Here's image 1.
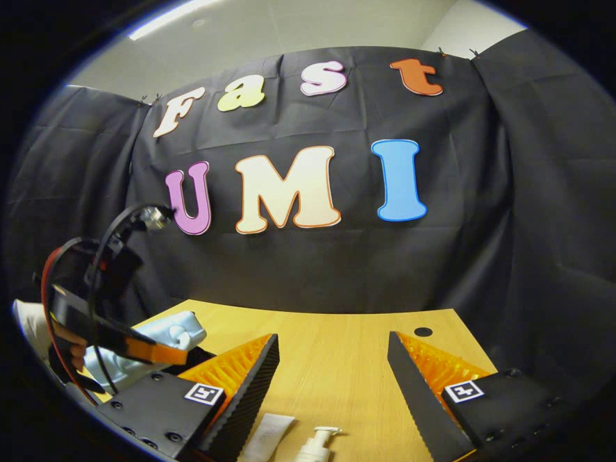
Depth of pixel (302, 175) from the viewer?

It's 28.0 inches away.

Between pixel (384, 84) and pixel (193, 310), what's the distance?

It's about 49.8 inches.

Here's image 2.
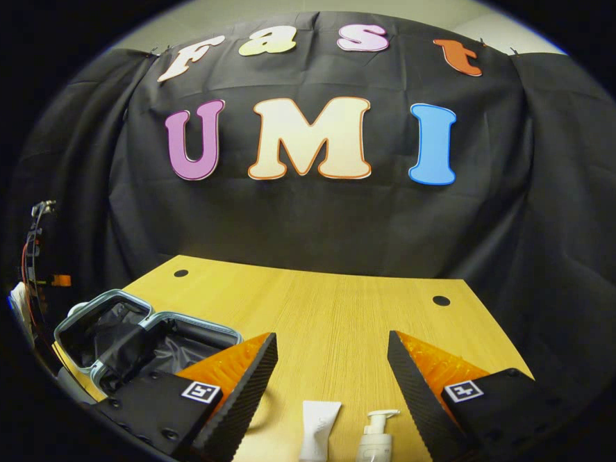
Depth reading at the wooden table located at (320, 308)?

That's 20.5 inches.

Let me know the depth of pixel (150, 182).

Its depth is about 28.1 inches.

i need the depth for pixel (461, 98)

It's 18.6 inches away.

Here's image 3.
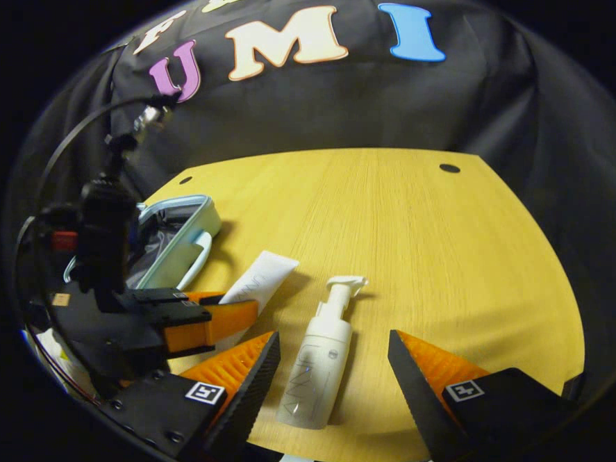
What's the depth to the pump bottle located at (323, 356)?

Somewhere near 6.5 inches.

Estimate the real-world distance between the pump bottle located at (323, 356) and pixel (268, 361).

Somewhere around 3.0 inches.

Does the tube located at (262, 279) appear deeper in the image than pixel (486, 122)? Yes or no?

no

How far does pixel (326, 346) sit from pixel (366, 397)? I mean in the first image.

8.7 inches or so.

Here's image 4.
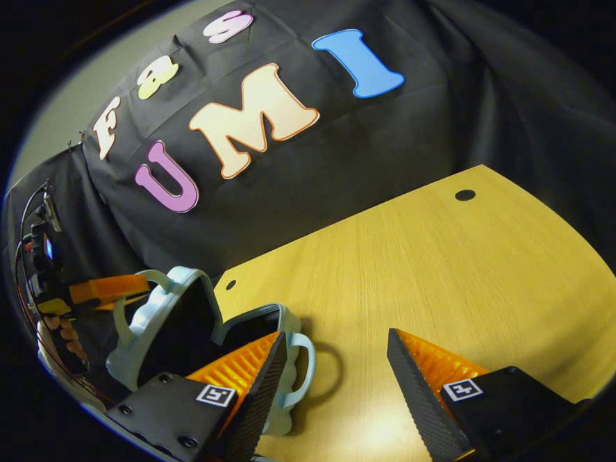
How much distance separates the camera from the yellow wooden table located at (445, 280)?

Roughly 12.6 inches from the viewpoint.

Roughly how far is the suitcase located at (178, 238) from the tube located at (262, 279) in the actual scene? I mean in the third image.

approx 6.4 inches

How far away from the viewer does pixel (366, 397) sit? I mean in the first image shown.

About 11.7 inches.

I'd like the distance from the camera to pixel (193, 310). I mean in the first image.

About 30.3 inches from the camera.

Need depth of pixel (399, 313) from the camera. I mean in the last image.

The depth is 12.7 inches.

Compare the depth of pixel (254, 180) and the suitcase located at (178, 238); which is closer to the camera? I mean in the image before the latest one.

The suitcase located at (178, 238) is closer.

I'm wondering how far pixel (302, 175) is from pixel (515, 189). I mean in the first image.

About 30.0 inches, straight-line.

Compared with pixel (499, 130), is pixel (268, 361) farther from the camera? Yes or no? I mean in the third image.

no

